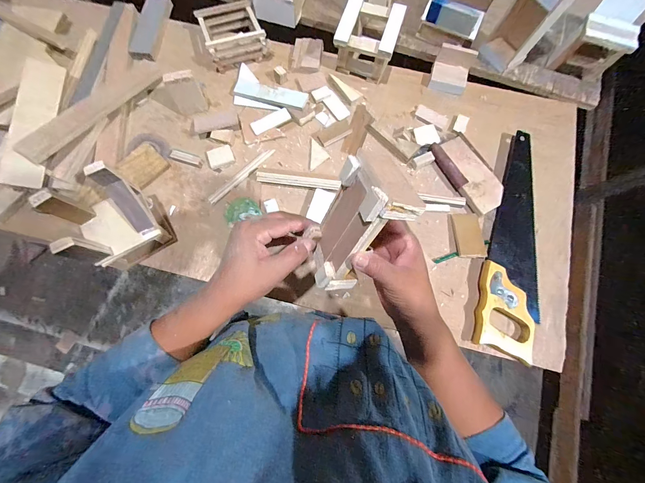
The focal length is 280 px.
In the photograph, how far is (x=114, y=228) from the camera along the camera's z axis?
1.440 ft

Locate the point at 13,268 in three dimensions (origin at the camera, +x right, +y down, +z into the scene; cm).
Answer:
(-129.5, 11.3, 117.3)

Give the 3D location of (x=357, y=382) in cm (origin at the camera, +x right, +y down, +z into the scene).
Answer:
(3.2, 13.3, 26.2)

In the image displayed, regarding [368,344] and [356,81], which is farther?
[356,81]

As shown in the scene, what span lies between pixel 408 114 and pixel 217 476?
2.023ft

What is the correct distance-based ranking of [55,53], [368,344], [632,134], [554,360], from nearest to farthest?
[368,344] → [554,360] → [55,53] → [632,134]

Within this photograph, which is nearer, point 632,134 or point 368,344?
point 368,344

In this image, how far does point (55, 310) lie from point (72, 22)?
3.754 ft

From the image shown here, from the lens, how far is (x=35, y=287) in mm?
1180

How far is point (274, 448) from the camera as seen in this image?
19.5cm

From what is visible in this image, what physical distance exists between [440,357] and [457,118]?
1.571ft

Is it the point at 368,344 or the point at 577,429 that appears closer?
the point at 368,344

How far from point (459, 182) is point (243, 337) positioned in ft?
1.494

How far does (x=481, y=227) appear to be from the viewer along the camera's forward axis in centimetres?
51.2

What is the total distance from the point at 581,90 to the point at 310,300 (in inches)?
27.81

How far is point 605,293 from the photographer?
1172 mm

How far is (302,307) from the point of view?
47.9 centimetres

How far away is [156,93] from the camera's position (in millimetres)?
574

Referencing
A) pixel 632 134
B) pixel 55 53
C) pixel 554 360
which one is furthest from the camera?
pixel 632 134

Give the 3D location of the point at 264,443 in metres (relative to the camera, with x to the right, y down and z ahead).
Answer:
(-0.040, 0.140, 0.195)

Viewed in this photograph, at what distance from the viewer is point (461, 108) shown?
0.580m

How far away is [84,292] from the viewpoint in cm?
122.5

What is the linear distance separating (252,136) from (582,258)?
1415mm
